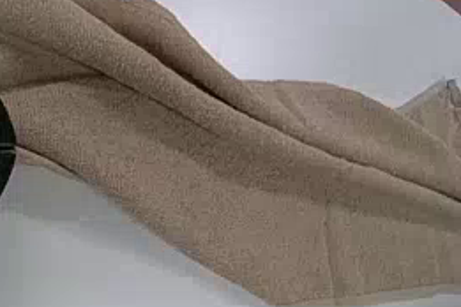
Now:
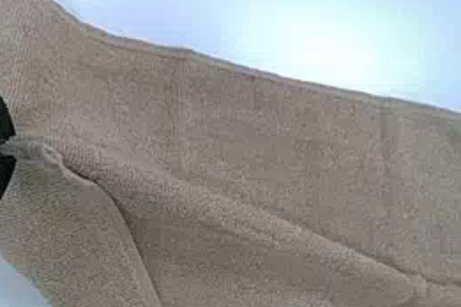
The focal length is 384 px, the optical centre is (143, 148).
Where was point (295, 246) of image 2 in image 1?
[177, 97]
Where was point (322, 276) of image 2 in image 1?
[202, 128]
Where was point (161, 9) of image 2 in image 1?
out of view
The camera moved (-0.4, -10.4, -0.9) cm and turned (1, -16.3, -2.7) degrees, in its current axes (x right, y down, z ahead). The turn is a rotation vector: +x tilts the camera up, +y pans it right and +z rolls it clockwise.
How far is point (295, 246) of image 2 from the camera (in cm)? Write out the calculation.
In image 1: (177, 97)
Lens distortion: small
Without the rotation = (177, 97) rotated by (-1, 16.3, 2.7) degrees = (295, 105)
Parallax in y = 105 - 246 = -141 px
Pixels from centre = 105 - 148 = -43 px
Depth = (focal length * move down - pixels from centre * move ahead) / parallax = (384 * (-10.4) - (-43) * (-0.9)) / (-141) = (-3993.6 - 38.7) / (-141) = -4032.3 / (-141) = 28.6 cm
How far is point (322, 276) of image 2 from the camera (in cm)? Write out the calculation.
In image 1: (202, 128)
Lens distortion: small
Without the rotation = (202, 128) rotated by (-1, 16.3, 2.7) degrees = (323, 139)
Parallax in y = 139 - 276 = -137 px
Pixels from centre = 139 - 148 = -9 px
Depth = (focal length * move down - pixels from centre * move ahead) / parallax = (384 * (-10.4) - (-9) * (-0.9)) / (-137) = (-3993.6 - 8.1) / (-137) = -4001.7 / (-137) = 29.2 cm
